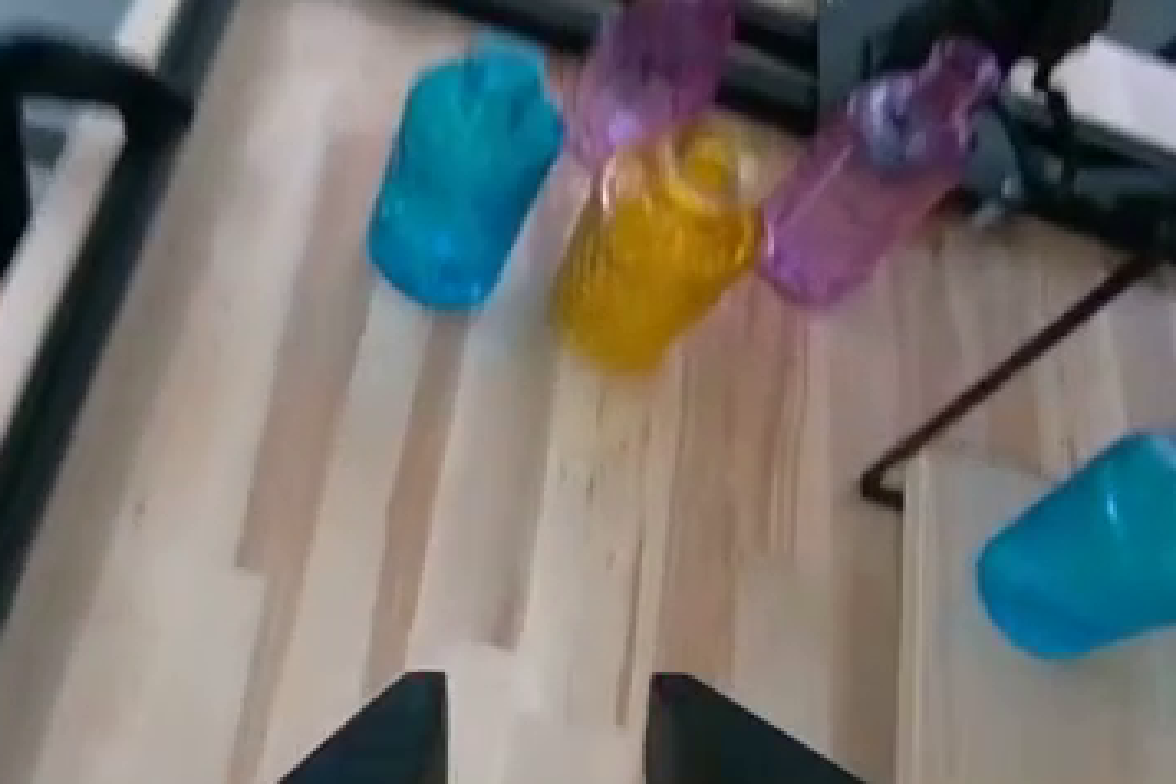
Report the longest visible dimension of the yellow vase seen at [667, 232].
Answer: about 10.7 cm
How wide is the yellow vase seen at [667, 232], so I know how far to open the claw?
Answer: about 6.6 cm
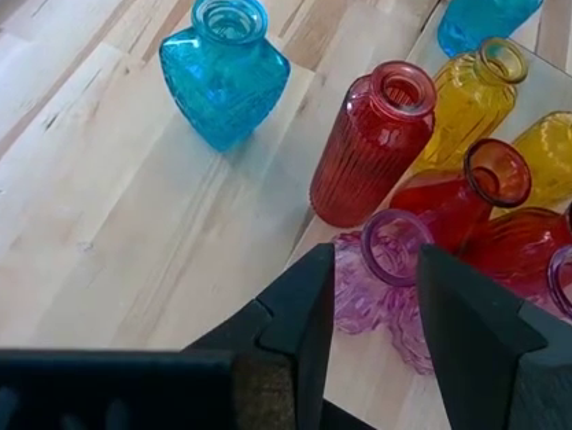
How wide is the red vase seen at [383, 128], so I know how far to open the claw?
Answer: about 4.9 cm
